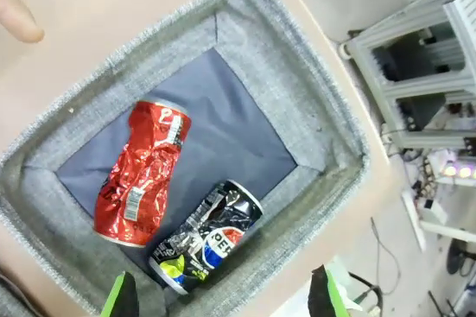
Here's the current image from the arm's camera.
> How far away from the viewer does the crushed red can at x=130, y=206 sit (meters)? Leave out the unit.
0.257
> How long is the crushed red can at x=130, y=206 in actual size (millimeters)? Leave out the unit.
125
